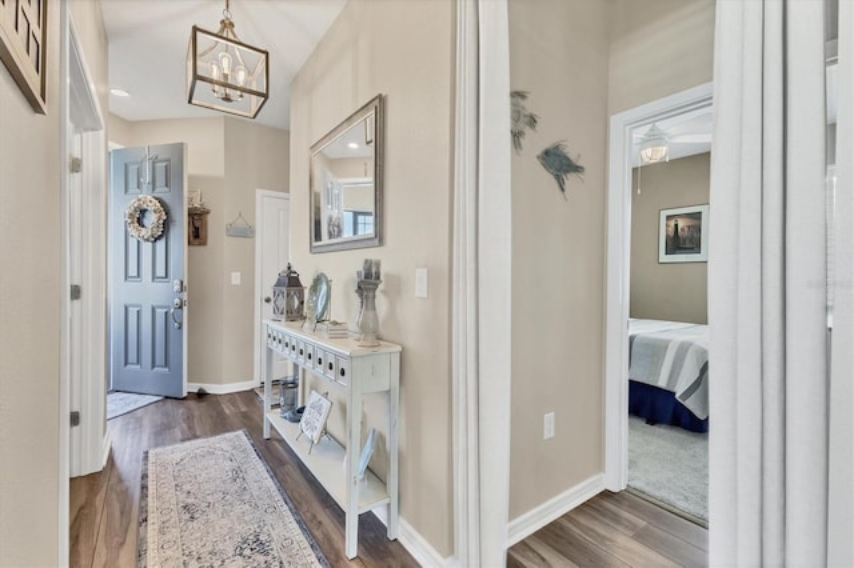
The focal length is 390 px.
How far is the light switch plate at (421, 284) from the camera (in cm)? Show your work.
Endpoints: (421, 268), (421, 298)
True span ≈ 13.2 cm
Apparent span = 298 − 268 = 30 px
Distance from the camera = focal length × true span / apparent span = 390 × 13.2 / 30 = 171.6 cm
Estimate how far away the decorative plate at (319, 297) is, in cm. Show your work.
Endpoints: (322, 272), (315, 322)
True span ≈ 30.5 cm
Apparent span = √((322 − 315)² + (322 − 272)²) = 50 px
Distance from the camera = focal length × true span / apparent span = 390 × 30.5 / 50 = 237.9 cm
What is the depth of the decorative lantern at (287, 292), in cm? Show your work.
Endpoints: (288, 262), (288, 321)
True span ≈ 39.5 cm
Apparent span = 321 − 262 = 59 px
Distance from the camera = focal length × true span / apparent span = 390 × 39.5 / 59 = 261.1 cm
